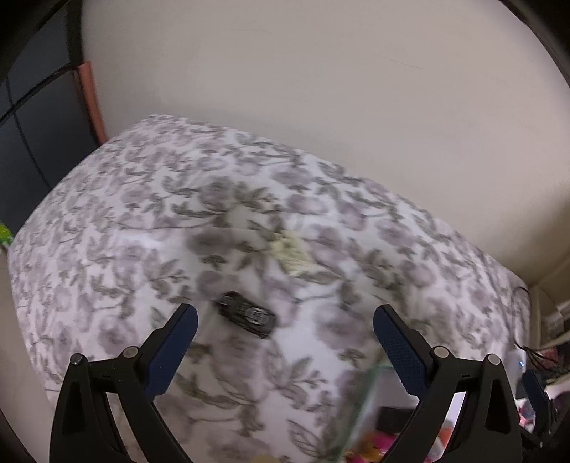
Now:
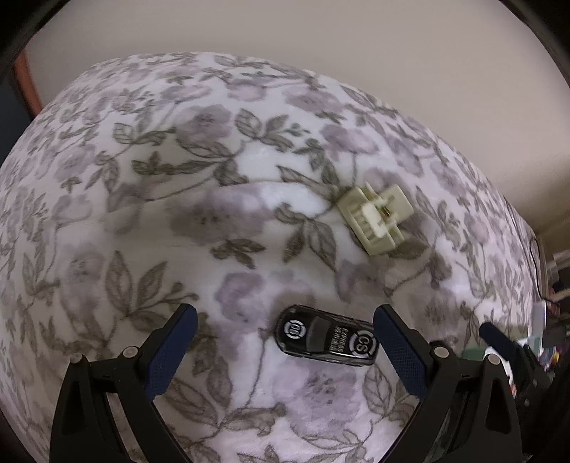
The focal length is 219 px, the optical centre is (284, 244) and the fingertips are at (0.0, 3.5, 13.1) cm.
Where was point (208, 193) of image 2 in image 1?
[207, 230]
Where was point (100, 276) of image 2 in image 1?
[141, 259]
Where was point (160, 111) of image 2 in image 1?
[193, 174]
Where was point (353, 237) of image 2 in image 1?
[279, 264]
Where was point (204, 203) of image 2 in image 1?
[204, 235]
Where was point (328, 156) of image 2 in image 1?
[283, 215]
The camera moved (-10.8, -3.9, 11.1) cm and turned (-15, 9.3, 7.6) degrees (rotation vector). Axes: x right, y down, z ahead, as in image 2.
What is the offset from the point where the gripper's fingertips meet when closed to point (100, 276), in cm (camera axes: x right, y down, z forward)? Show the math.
Match in image 1: (141, 259)
Lens distortion: large, but it has little effect on this depth
Without the rotation = (141, 259) rotated by (15, -9.3, -7.6) degrees = (83, 224)
Disparity in y = 224 - 276 = -52 px
Pixels from centre = 224 - 244 = -20 px
Depth = (focal length * move down - pixels from centre * move ahead) / disparity = (219 * (-3.9) - (-20) * 11.1) / (-52) = (-854.1 - (-222)) / (-52) = -632.1 / (-52) = 12.2 cm
Right of the camera: about -14.0 cm
Down from the camera: about 2.4 cm
From the fingertips = (right, down, depth) - fingertips = (-14.0, 2.4, 12.2) - (0.0, 3.5, 13.1) = (-14.0, -1.1, -0.9) cm
If I closed now, would that point be between the fingertips? no
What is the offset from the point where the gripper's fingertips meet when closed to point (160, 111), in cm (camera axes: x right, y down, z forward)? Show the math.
Match in image 1: (193, 174)
Lens distortion: too large to triangulate
Estimated depth: about 19.1 cm
Right of the camera: about -14.4 cm
Down from the camera: about -15.6 cm
From the fingertips = (right, down, depth) - fingertips = (-14.4, -15.6, 19.1) - (0.0, 3.5, 13.1) = (-14.4, -19.1, 6.0) cm
If I closed now, would that point be between the fingertips? no
